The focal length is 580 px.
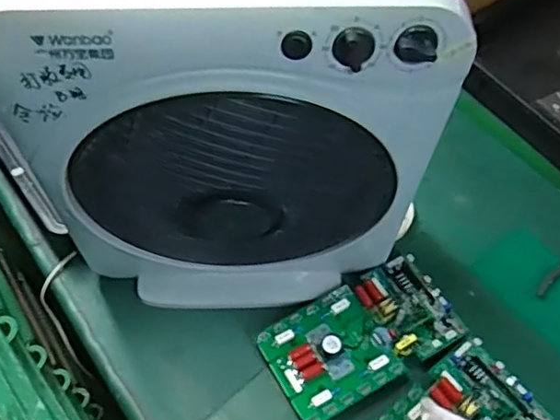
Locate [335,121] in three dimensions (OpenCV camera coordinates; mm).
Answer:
(46, -73, 479)

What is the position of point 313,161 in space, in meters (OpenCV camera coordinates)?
(0.030, -0.043, 0.516)

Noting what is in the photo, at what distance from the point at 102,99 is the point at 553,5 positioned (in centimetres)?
84.6

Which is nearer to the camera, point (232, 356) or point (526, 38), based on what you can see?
point (232, 356)

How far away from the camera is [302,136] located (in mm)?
490

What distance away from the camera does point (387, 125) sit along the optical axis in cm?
48.5

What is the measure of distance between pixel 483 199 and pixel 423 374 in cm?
30.6

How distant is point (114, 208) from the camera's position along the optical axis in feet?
1.96

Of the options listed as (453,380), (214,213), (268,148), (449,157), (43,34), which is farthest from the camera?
(449,157)

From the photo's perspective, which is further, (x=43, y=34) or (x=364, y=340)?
(x=364, y=340)

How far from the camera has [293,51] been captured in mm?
419

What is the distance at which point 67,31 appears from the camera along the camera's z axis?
0.40 m

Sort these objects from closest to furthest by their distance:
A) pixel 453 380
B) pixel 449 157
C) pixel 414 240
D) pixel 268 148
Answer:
pixel 268 148
pixel 453 380
pixel 414 240
pixel 449 157

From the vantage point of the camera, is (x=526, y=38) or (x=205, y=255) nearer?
(x=205, y=255)

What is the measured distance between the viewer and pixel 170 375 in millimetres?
694

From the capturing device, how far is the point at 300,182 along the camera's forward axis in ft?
1.78

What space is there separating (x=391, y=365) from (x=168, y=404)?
26.4 cm

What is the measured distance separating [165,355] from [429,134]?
41.5 centimetres

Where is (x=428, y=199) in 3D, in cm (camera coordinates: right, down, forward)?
(21.4, -1.5, 83.9)

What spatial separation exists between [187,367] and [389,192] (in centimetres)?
32.6

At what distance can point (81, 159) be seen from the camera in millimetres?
517

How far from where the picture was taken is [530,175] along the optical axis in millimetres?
883

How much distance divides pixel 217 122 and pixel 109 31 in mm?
112
